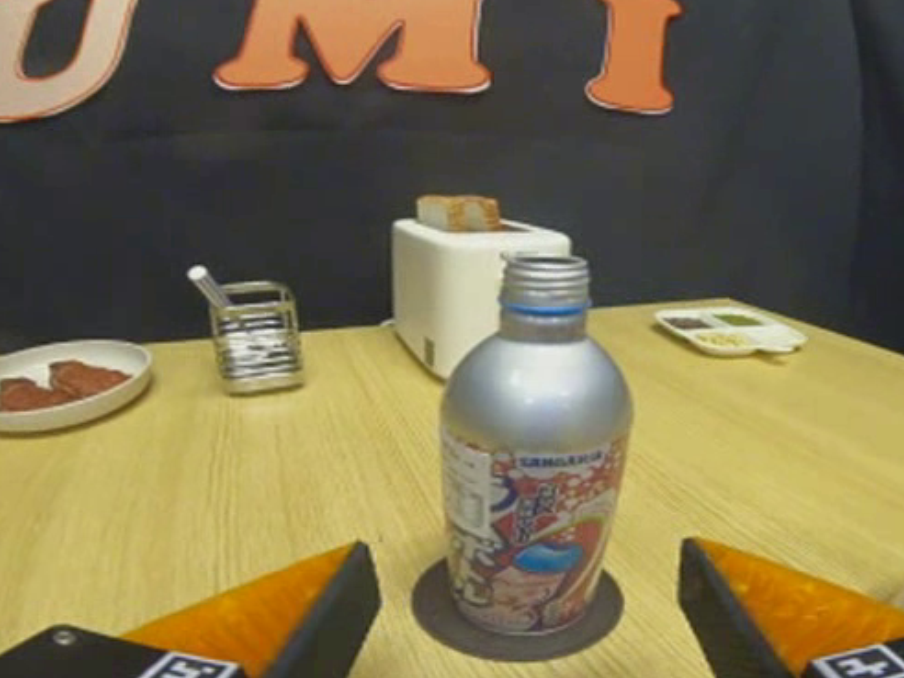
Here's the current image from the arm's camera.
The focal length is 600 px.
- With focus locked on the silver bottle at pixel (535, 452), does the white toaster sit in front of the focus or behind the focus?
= behind the focus
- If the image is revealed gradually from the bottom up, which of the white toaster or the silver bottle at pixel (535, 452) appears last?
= the white toaster
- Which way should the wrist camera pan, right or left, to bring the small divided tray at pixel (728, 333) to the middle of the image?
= right
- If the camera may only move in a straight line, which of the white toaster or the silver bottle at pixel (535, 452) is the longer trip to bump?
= the white toaster
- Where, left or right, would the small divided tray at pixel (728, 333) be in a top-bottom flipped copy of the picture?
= right
